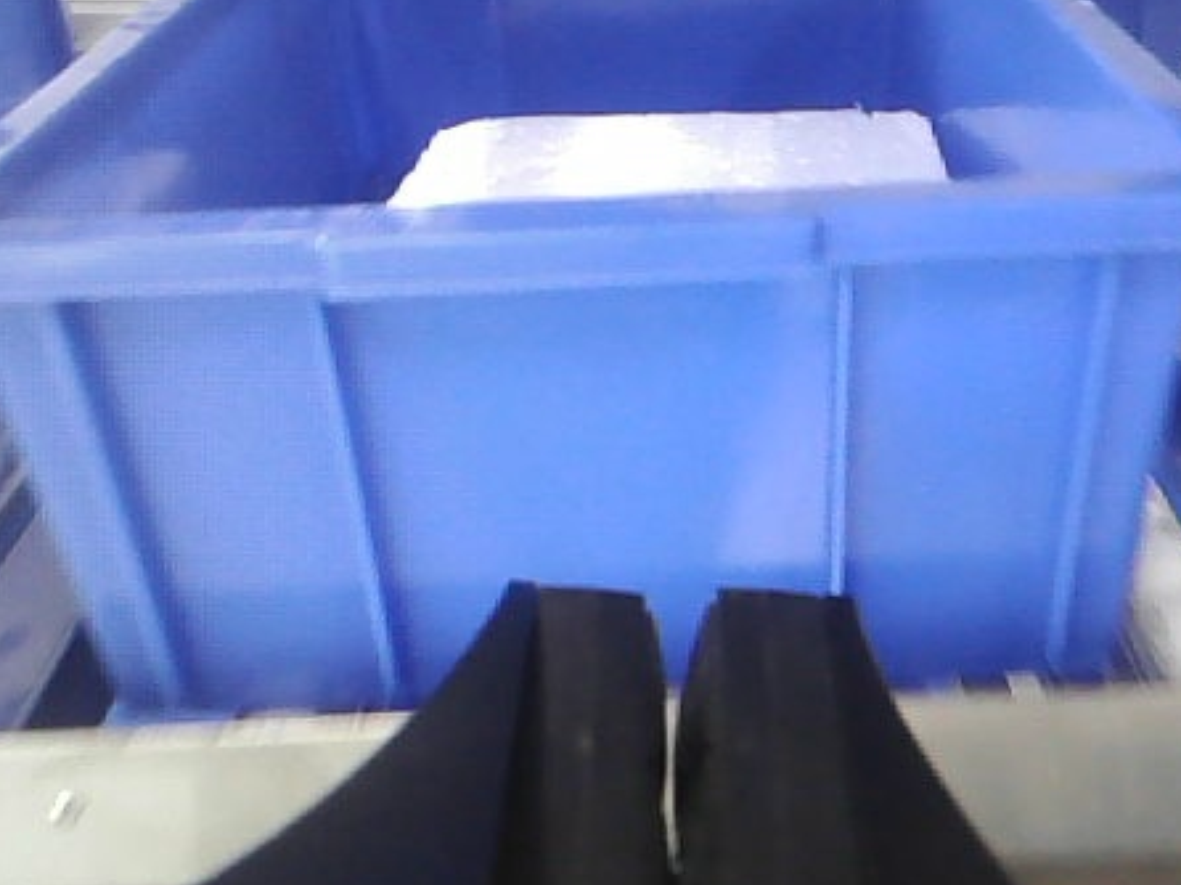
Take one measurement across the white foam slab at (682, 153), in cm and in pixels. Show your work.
Actual size: about 24.2 cm
Edge pixels: (418, 165), (936, 142)
Size in the image = sqrt((936 - 418)^2 + (165 - 142)^2) = 519 px
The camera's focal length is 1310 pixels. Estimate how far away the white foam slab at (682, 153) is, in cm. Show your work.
Depth = focal length * actual size / size in the image = 1310 * 24.2 / 519 = 61.1 cm
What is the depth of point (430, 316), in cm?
35.0
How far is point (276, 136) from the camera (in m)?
0.61
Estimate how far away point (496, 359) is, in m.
0.36
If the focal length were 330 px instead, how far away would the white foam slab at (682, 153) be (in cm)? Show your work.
Depth = focal length * actual size / size in the image = 330 * 24.2 / 519 = 15.4 cm
